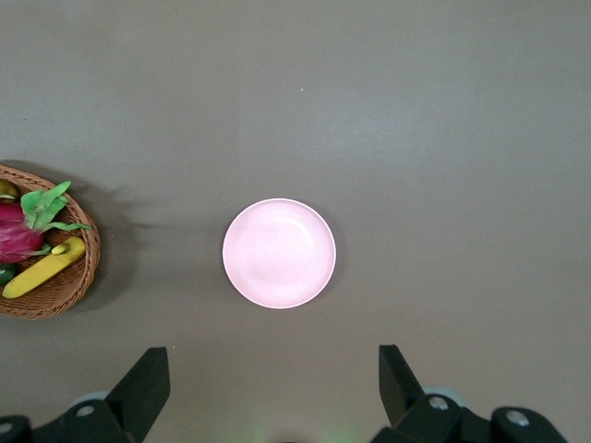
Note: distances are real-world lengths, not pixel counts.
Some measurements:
measured distance pixel column 573, row 128 to pixel column 52, row 135: 909 mm.
measured distance pixel column 252, row 403 to pixel column 262, row 356: 101 mm.
measured distance pixel column 535, row 163 to pixel column 376, row 30: 359 mm.
depth at pixel column 535, row 163: 619 mm.
range to pixel column 262, row 356: 676 mm.
farther item, pixel column 376, row 30 vs pixel column 252, row 403: Pixel column 252, row 403.
pixel column 533, row 85 distance from lens: 601 mm.
